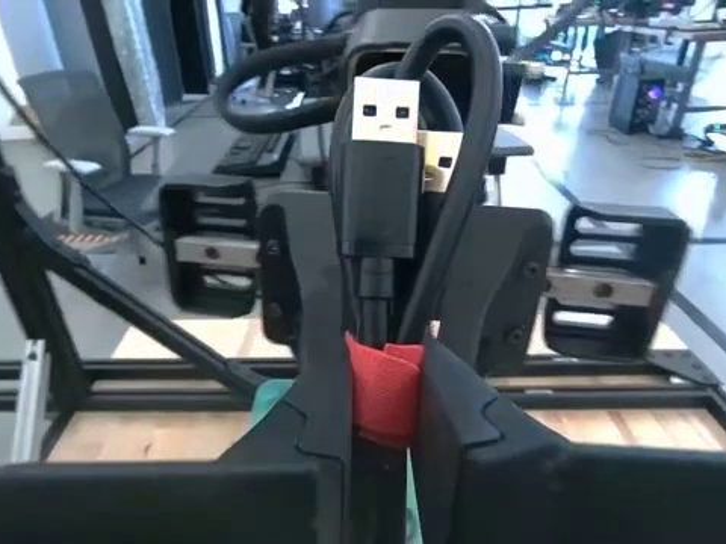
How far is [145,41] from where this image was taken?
169.26 inches

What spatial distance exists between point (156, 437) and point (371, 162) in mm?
487

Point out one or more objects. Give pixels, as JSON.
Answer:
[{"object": "red tie", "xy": [381, 390]}]

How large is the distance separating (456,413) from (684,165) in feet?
13.122

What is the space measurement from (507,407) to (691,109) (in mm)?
4915

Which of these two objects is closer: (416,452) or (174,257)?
(416,452)

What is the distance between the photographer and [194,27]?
4.560 meters

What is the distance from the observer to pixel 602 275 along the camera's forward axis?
174 millimetres

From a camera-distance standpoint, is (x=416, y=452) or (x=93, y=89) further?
(x=93, y=89)

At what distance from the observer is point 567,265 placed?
0.579 feet

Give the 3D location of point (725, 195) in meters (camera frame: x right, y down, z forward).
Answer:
(2.080, -0.439, 2.989)

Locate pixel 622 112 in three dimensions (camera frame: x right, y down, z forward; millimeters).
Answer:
(2145, -1325, 4250)

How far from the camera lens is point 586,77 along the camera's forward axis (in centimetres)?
487.4

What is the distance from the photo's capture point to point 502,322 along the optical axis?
16.2cm

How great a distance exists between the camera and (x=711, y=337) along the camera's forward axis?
1945 mm

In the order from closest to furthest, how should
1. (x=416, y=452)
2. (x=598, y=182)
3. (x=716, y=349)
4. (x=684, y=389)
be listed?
(x=416, y=452)
(x=684, y=389)
(x=716, y=349)
(x=598, y=182)

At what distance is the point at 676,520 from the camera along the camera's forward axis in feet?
0.124

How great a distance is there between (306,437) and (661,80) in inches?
195.12
